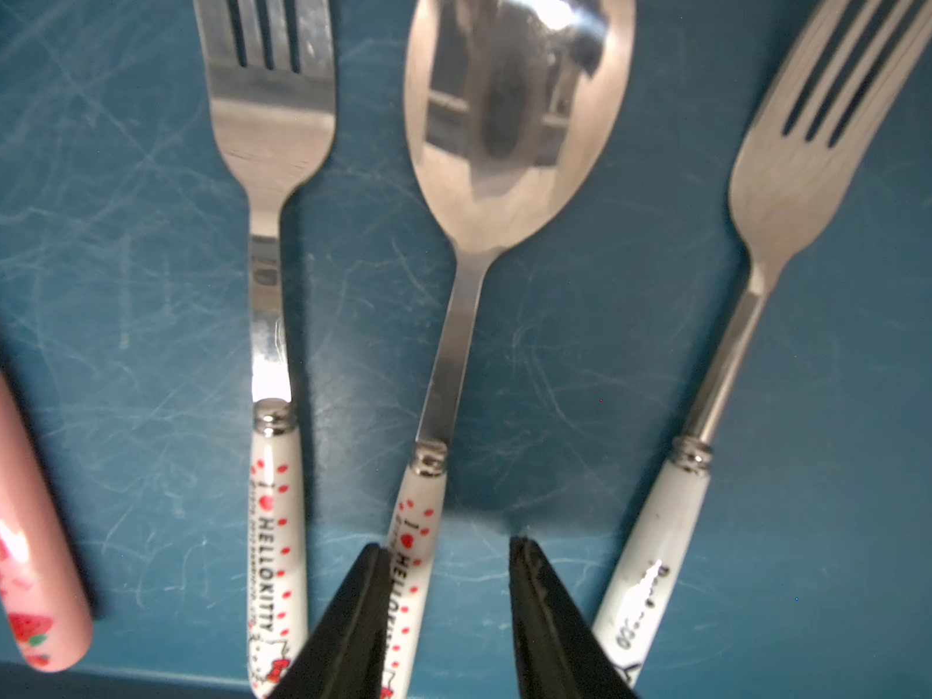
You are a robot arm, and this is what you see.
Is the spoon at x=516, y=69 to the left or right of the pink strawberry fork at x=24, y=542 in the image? right
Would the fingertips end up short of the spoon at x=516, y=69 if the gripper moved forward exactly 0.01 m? yes
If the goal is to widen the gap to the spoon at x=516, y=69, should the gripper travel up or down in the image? down
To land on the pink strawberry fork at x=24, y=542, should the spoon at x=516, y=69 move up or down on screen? down
